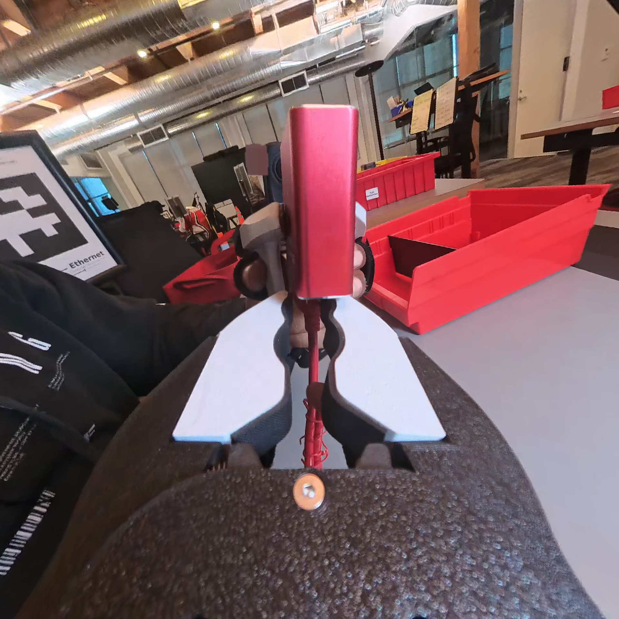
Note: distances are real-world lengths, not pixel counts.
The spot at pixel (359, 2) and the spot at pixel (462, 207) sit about 6.0 meters from each other.
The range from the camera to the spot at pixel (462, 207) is 0.5 meters.
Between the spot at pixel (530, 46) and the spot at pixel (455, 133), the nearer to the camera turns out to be the spot at pixel (455, 133).
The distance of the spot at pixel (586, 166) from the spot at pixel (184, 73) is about 5.5 meters.
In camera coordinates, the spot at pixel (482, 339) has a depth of 0.3 meters.
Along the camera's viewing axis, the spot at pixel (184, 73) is 4.3 meters out.
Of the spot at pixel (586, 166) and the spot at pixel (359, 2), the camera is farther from the spot at pixel (359, 2).
